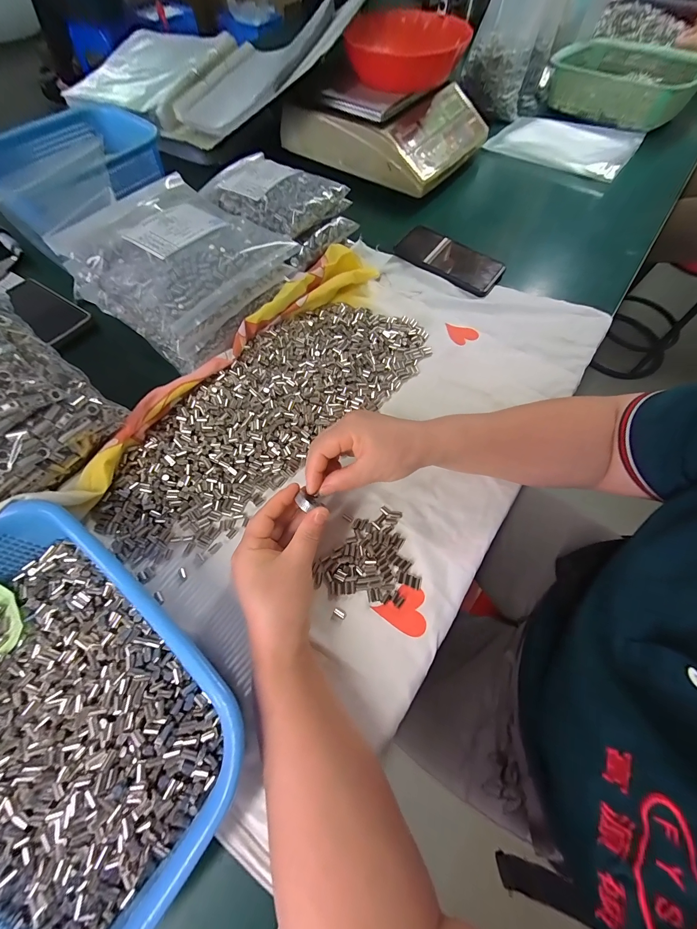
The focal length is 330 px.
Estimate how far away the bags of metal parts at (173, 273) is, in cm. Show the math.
Edges: (69, 226), (229, 345)
Physical span ≈ 25.1 cm
Span in the image = √((229 - 69)² + (345 - 226)²) = 199 px
Distance from the camera = focal length × physical span / span in the image = 330 × 25.1 / 199 = 41.6 cm
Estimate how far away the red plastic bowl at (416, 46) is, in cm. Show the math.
Edges: (343, 41), (470, 41)
Physical span ≈ 22.1 cm
Span in the image = 470 - 343 = 127 px
Distance from the camera = focal length × physical span / span in the image = 330 × 22.1 / 127 = 57.4 cm
